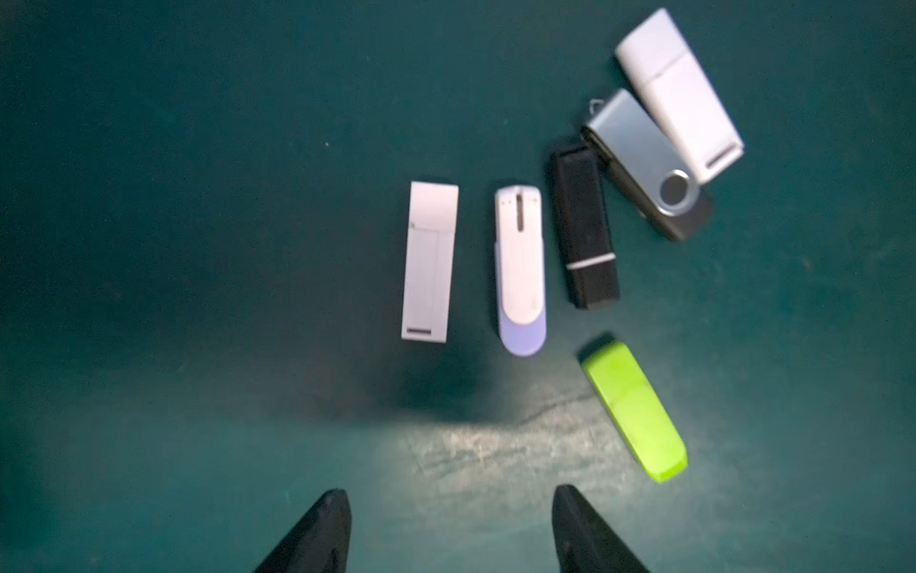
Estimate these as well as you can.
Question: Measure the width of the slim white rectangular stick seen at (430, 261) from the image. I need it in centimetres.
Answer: Maybe 1.8 cm.

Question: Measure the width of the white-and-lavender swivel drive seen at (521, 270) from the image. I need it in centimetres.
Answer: Maybe 1.9 cm.

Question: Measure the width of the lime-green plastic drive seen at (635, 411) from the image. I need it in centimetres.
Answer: Maybe 2.0 cm.

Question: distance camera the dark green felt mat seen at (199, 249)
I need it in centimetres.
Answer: 13.1 cm.

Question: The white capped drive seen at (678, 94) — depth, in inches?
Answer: The depth is 4.5 in.

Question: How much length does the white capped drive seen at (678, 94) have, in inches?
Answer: Estimated 2.3 in.

